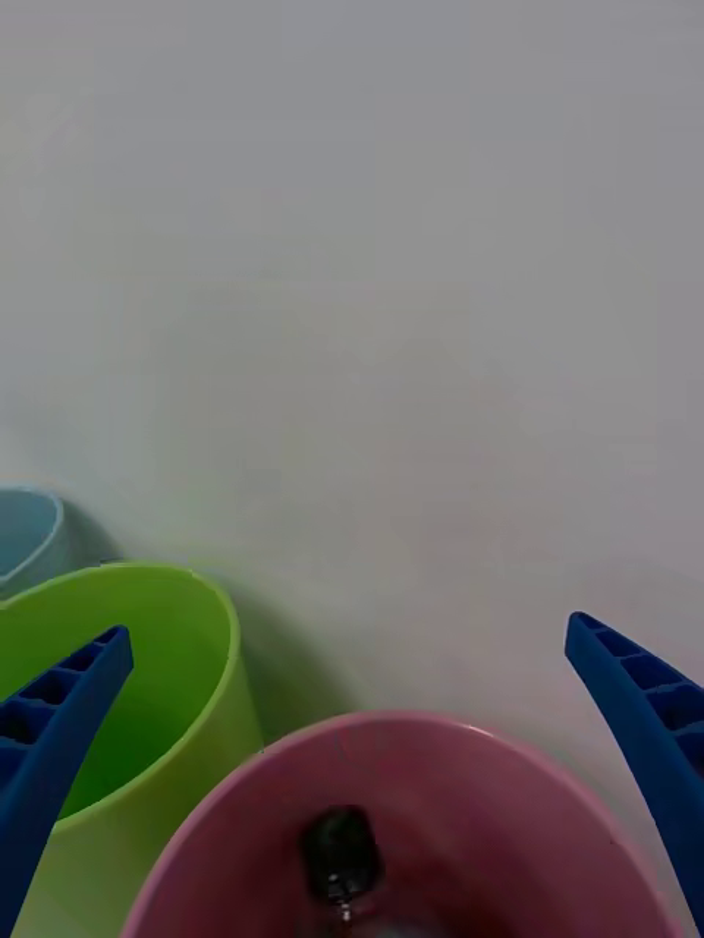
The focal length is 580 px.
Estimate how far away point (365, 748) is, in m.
0.236
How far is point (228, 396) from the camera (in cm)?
28.1
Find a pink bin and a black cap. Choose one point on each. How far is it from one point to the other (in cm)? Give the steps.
Pink bin: at (487, 836), depth ≈ 23.7 cm
Black cap: at (338, 855), depth ≈ 24.2 cm
Offset across the image ≈ 6.3 cm
Depth offset = 24.2 − 23.7 = 0.5 cm
Distance = √(offset across the image² + depth offset²) = √(6.3² + 0.5²) = 6.3 cm
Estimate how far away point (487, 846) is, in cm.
23.9
